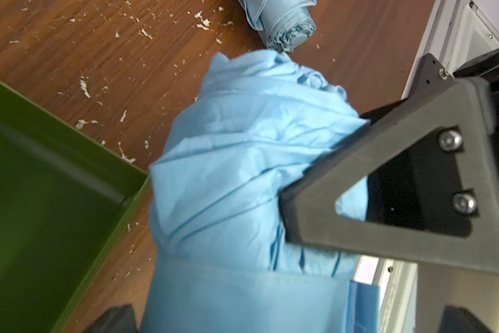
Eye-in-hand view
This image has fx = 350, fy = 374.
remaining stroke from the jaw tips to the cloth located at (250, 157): 0.018 m.
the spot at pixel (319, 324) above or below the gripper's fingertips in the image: Below.
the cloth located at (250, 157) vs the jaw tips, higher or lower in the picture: Higher.
